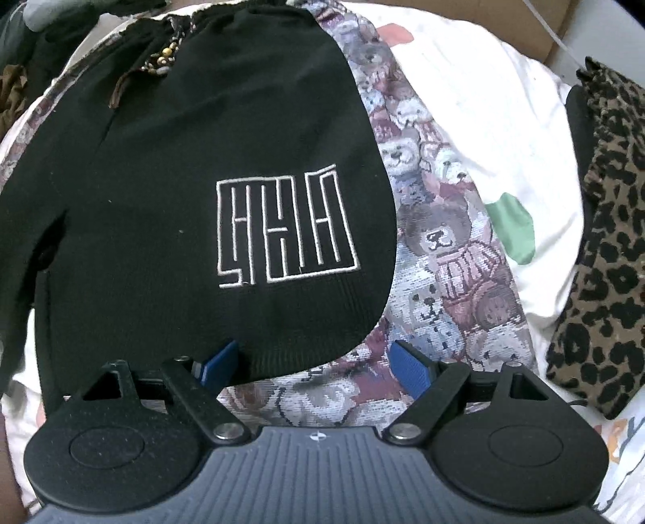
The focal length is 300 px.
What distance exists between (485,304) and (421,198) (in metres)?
0.078

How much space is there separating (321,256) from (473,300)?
3.62 inches

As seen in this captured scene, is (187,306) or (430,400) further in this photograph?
(187,306)

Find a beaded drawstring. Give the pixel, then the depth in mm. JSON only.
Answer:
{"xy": [161, 61], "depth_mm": 239}

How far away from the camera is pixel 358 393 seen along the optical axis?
15.4 centimetres

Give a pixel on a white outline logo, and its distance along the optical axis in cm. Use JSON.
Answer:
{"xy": [282, 230], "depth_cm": 18.0}

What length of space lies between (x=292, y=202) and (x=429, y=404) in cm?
15.0

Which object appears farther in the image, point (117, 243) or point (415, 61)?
point (415, 61)

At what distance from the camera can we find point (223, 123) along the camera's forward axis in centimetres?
20.5

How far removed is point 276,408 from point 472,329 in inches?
4.67

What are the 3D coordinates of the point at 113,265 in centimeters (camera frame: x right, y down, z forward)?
(-14.9, -0.7, 17.3)

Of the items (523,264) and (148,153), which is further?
(148,153)

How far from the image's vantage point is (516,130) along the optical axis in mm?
194

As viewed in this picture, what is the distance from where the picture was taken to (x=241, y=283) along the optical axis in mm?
172

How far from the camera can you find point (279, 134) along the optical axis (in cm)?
19.9

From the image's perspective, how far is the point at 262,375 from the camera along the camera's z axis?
0.158 meters

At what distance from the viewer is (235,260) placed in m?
0.175

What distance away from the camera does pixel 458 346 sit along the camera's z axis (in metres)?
0.152

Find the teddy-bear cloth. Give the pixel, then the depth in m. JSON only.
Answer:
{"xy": [444, 258], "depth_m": 0.164}

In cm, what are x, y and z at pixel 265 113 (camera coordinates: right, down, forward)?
(-4.4, -12.6, 20.5)
